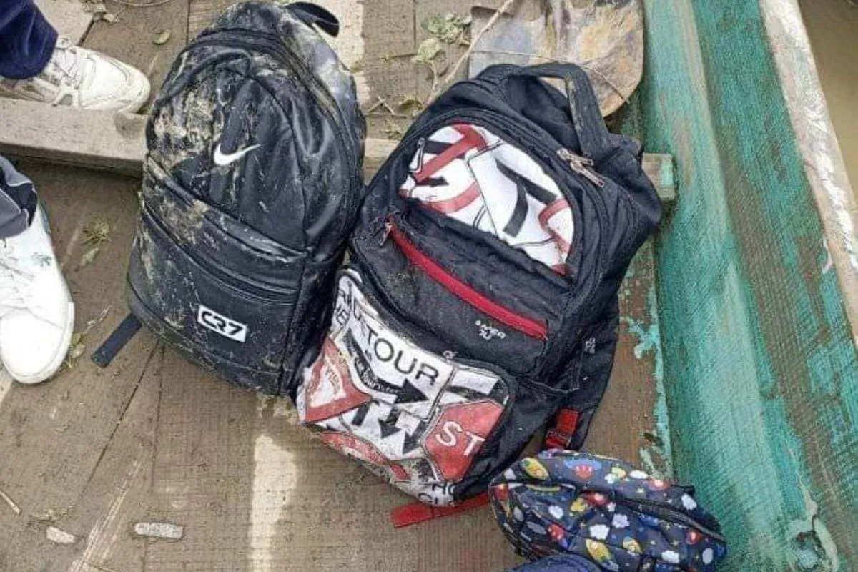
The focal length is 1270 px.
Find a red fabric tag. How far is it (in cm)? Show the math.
Pixel: (432, 512)
Opposite edges: (390, 519), (487, 501)
Apparent size = sqrt((487 - 390)^2 + (519 - 501)^2) = 99 px
True size: about 10.5 cm
Depth = focal length * true size / apparent size = 1270 * 10.5 / 99 = 134.7 cm
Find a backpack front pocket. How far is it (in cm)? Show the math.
Pixel: (399, 400)
Opposite edges: (325, 338), (471, 463)
Apparent size = sqrt((471 - 325)^2 + (463 - 338)^2) = 192 px
True size: about 19.0 cm
Depth = focal length * true size / apparent size = 1270 * 19.0 / 192 = 125.7 cm
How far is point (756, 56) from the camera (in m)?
1.218
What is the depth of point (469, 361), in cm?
120.8
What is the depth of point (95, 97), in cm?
149.5
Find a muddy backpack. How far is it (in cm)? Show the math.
Pixel: (482, 284)
Opposite edges: (393, 484), (578, 68)
Apparent size = sqrt((578 - 393)^2 + (484 - 68)^2) = 455 px
True size: about 43.9 cm
Depth = focal length * true size / apparent size = 1270 * 43.9 / 455 = 122.5 cm
